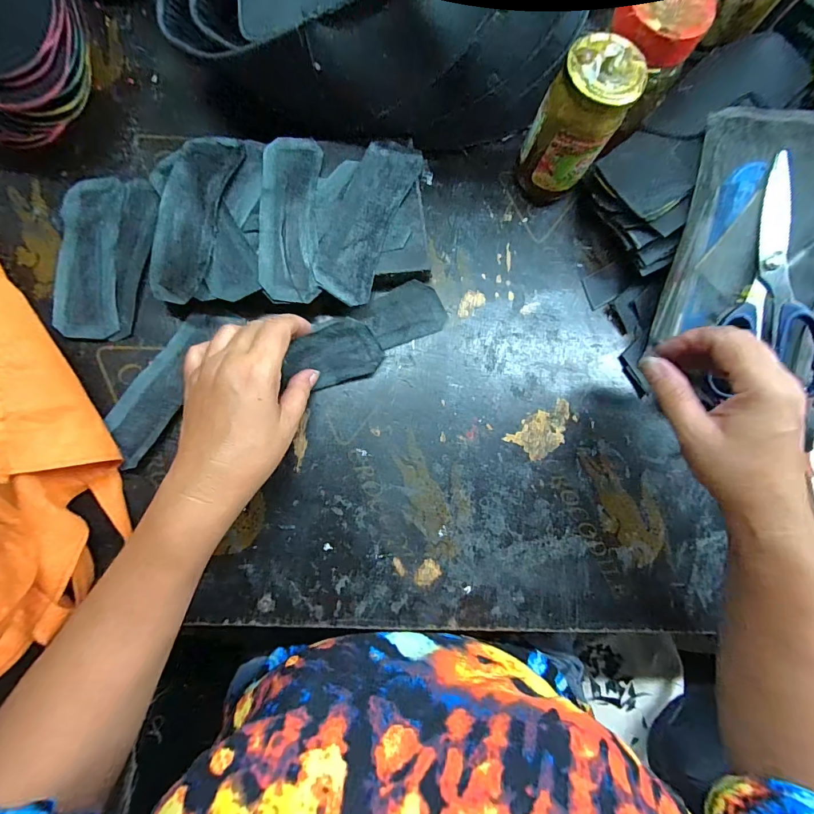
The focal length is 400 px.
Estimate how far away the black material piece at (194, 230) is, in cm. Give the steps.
Opposite edges: (205, 138), (160, 300)
Physical size: about 13.9 cm
Apparent size = sqrt((205 - 160)^2 + (300 - 138)^2) = 168 px
Depth = focal length * physical size / apparent size = 400 * 13.9 / 168 = 33.1 cm
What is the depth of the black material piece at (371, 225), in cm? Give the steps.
Opposite edges: (395, 143), (331, 296)
Physical size: about 14.1 cm
Apparent size = sqrt((395 - 331)^2 + (296 - 143)^2) = 166 px
Depth = focal length * physical size / apparent size = 400 * 14.1 / 166 = 34.0 cm
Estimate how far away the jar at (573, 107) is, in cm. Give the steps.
Opposite edges: (622, 36), (533, 201)
Physical size: about 15.5 cm
Apparent size = sqrt((622 - 533)^2 + (201 - 36)^2) = 187 px
Depth = focal length * physical size / apparent size = 400 * 15.5 / 187 = 33.2 cm
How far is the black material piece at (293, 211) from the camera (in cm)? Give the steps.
Opposite edges: (291, 137), (288, 303)
Physical size: about 13.8 cm
Apparent size = sqrt((291 - 288)^2 + (303 - 137)^2) = 166 px
Depth = focal length * physical size / apparent size = 400 * 13.8 / 166 = 33.3 cm
